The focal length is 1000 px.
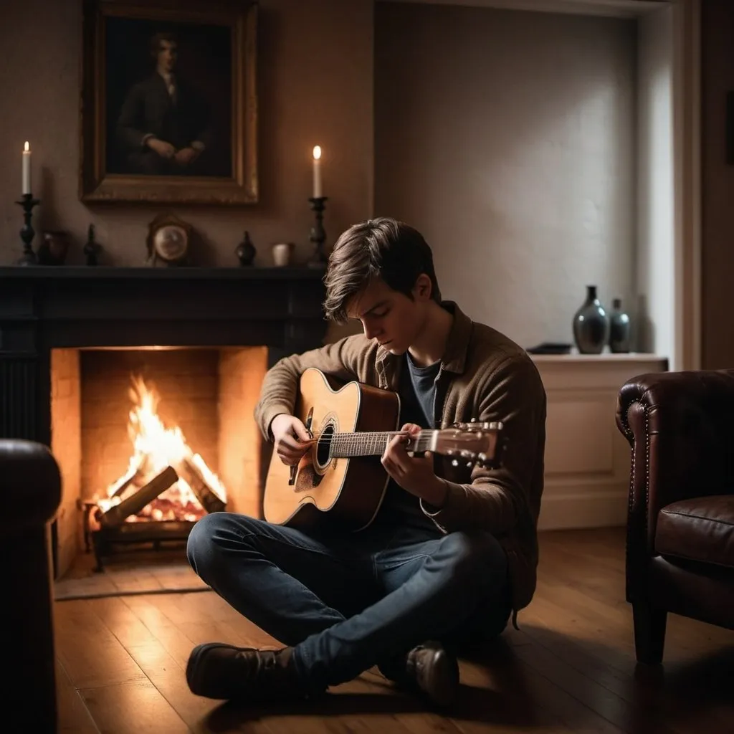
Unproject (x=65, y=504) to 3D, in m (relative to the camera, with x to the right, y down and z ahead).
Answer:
(-1.03, 0.47, 3.42)

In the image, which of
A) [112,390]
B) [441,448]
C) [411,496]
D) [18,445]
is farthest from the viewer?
[112,390]

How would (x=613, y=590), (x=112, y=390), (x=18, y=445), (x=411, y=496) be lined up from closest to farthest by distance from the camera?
(x=18, y=445), (x=411, y=496), (x=613, y=590), (x=112, y=390)

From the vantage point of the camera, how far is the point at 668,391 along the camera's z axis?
2316 mm

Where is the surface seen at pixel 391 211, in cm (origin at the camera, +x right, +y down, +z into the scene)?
(10, -61, 394)

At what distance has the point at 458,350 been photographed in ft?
7.18

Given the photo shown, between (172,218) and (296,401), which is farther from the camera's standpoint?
(172,218)

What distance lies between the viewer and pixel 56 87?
3312 mm

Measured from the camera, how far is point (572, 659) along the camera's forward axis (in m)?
2.36

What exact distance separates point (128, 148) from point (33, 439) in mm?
1014

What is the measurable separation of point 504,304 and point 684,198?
2.70 feet

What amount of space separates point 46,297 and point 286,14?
4.21ft

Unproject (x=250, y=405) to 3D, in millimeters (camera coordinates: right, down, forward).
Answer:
(-418, 138, 3604)

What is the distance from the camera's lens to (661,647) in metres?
2.32

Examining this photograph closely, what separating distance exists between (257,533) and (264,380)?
1.85 ft

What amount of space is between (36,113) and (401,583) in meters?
2.08

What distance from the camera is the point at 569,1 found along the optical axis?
12.8 ft

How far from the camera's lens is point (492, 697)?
6.83ft

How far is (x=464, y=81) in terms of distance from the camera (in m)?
4.00

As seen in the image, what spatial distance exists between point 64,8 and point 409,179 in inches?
55.3

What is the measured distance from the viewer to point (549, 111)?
4.11 m

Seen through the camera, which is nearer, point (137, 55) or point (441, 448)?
point (441, 448)

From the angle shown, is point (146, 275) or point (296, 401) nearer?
point (296, 401)
